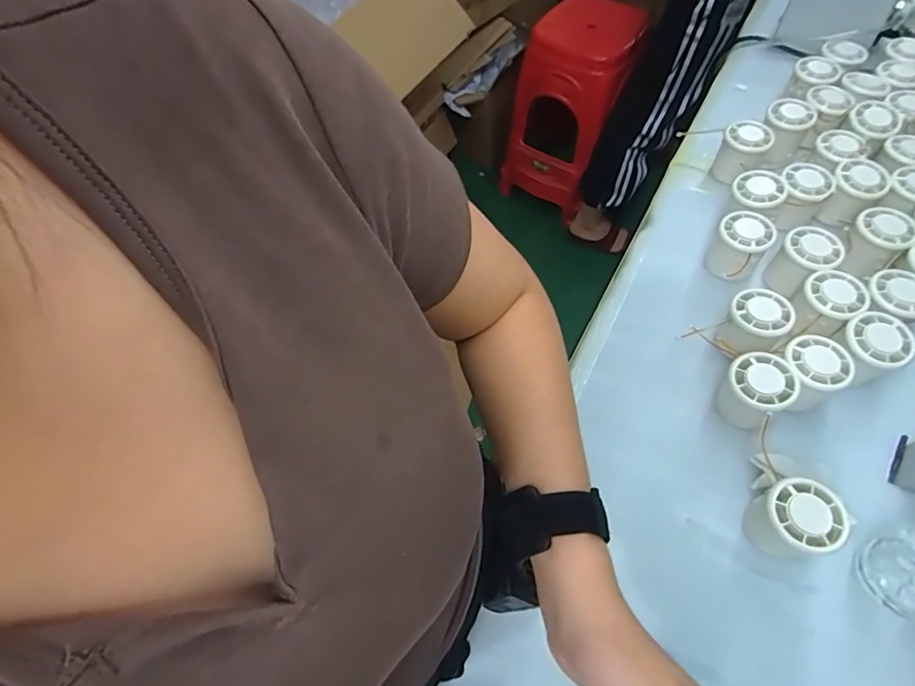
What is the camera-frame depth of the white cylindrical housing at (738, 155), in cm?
63.0
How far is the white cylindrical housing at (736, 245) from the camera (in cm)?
55.6
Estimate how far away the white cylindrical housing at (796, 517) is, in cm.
40.5
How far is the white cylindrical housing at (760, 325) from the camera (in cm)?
48.9
